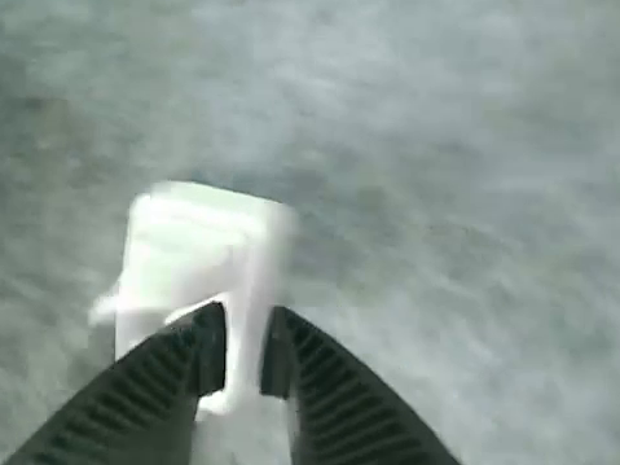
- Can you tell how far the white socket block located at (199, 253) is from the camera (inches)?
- 5.3 inches
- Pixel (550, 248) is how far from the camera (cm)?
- 14.8 centimeters
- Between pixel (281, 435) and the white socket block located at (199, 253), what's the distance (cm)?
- 6.2 centimeters
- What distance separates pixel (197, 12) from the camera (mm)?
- 128 millimeters
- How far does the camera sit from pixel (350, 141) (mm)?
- 138 millimeters
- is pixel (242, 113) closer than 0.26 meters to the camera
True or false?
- true
